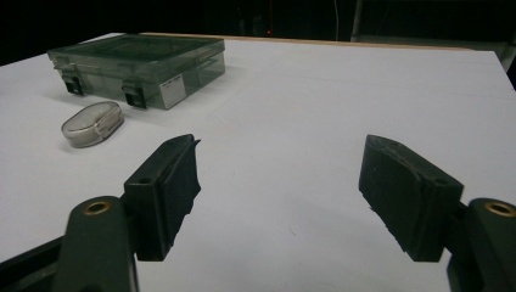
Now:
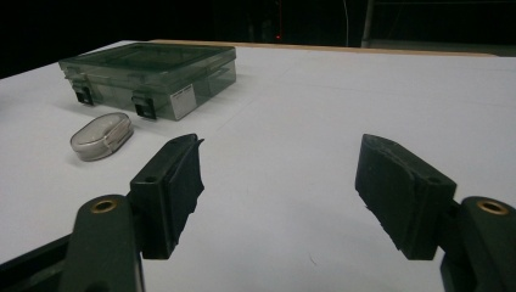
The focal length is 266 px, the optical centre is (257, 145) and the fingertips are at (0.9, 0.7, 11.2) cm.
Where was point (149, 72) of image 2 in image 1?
[138, 61]
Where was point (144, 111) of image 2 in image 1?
[134, 100]
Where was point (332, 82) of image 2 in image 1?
[318, 73]
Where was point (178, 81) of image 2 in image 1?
[168, 71]
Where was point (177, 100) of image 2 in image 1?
[166, 89]
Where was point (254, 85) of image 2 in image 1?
[243, 76]
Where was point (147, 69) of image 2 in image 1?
[137, 59]
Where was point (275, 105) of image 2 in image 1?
[263, 95]
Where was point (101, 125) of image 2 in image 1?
[92, 114]
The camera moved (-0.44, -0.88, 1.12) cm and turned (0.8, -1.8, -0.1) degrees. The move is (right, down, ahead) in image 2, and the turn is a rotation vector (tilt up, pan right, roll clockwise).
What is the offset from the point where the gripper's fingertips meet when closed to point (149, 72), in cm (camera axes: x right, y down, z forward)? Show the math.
Match in image 1: (138, 61)
Lens distortion: small
Without the rotation = (138, 61) rotated by (-0.8, 1.8, 0.1) degrees = (149, 66)
Parallax in y = 66 - 72 = -6 px, too small to triangulate
Depth ≈ 26.5 cm
Right of the camera ≈ -10.9 cm
Down from the camera ≈ -7.4 cm
From the fingertips = (right, down, depth) - fingertips = (-10.9, -7.4, 26.5) - (0.9, 0.7, 11.2) = (-11.8, -8.1, 15.3) cm
Would the fingertips close on that exact spot? no
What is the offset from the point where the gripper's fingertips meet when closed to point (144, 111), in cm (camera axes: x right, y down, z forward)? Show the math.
Match in image 1: (134, 100)
Lens distortion: small
Without the rotation = (134, 100) rotated by (-0.8, 1.8, 0.1) degrees = (144, 104)
Parallax in y = 104 - 111 = -7 px, too small to triangulate
Depth ≈ 29.3 cm
Right of the camera ≈ -12.6 cm
Down from the camera ≈ -3.8 cm
From the fingertips = (right, down, depth) - fingertips = (-12.6, -3.8, 29.3) - (0.9, 0.7, 11.2) = (-13.5, -4.5, 18.1) cm
Would the fingertips close on that exact spot? no
